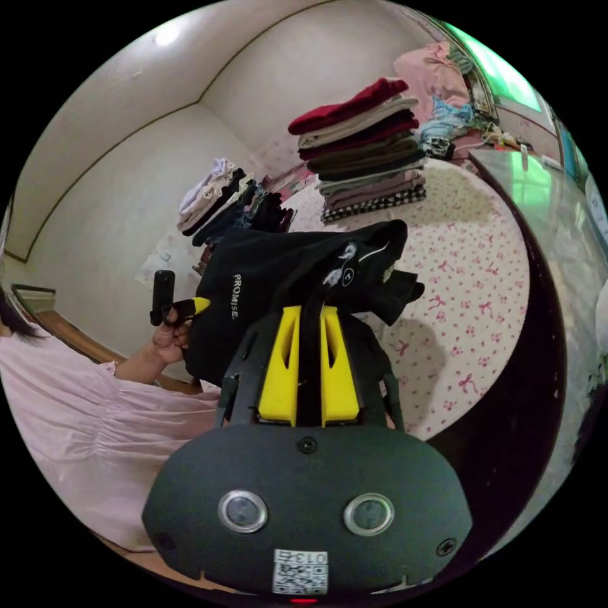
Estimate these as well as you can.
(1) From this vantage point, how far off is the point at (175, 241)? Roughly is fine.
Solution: 80 inches
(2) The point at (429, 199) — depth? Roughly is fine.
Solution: 17 inches
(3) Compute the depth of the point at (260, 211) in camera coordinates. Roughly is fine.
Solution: 31 inches
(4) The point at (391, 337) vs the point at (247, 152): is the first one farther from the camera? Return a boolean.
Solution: False
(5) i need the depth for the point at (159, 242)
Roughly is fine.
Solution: 74 inches
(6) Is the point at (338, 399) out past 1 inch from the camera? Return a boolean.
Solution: True
